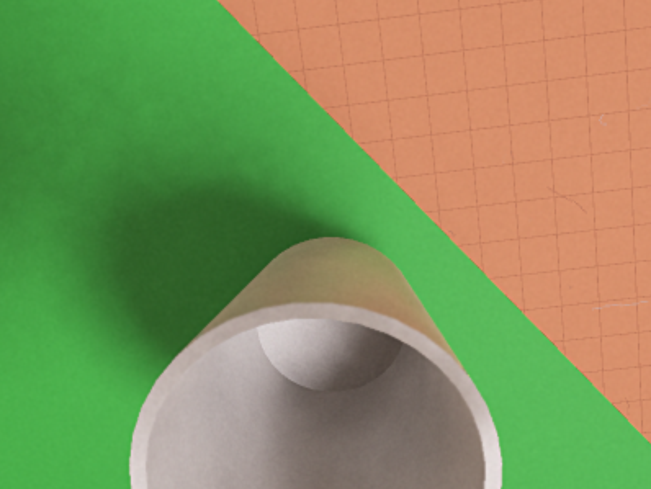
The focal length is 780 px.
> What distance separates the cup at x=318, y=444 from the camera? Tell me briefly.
Estimated at 21.1 centimetres.
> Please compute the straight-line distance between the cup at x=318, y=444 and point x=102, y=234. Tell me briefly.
Looks like 8.6 centimetres.
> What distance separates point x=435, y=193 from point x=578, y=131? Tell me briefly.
approx 4.3 centimetres
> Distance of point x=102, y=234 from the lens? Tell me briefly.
Maybe 22.8 centimetres.
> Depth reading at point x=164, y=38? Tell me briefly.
21.2 centimetres from the camera.
